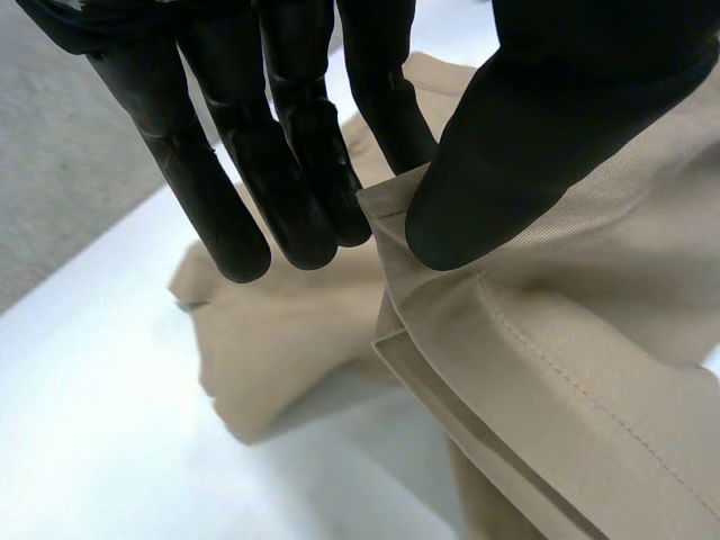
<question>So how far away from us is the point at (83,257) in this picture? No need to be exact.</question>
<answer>Around 622 mm</answer>
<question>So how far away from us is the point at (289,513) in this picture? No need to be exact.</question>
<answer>Around 236 mm</answer>
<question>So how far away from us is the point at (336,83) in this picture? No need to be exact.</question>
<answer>Around 669 mm</answer>
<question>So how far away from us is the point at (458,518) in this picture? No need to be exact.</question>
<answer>Around 203 mm</answer>
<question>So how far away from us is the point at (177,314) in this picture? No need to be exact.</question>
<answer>Around 409 mm</answer>
